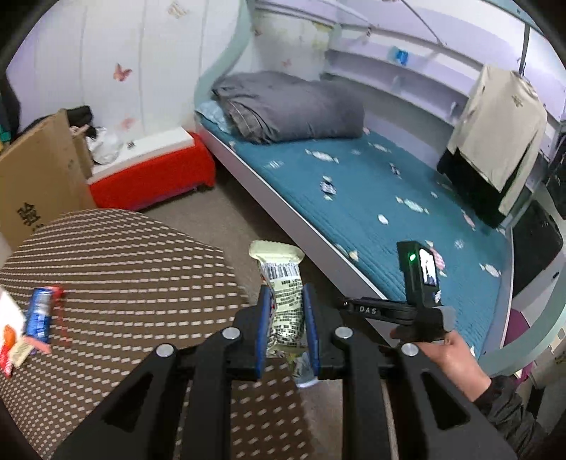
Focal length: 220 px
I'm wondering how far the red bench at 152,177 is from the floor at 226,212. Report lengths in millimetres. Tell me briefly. About 506 millimetres.
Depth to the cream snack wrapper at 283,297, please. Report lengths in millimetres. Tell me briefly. It's 117 millimetres away.
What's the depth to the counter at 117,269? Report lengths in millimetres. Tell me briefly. Depth: 186 millimetres.
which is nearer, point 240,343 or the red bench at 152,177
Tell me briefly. Point 240,343 is nearer the lens.
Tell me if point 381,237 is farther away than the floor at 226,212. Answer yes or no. No.
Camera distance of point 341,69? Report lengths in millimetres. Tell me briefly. 1414 millimetres, roughly.
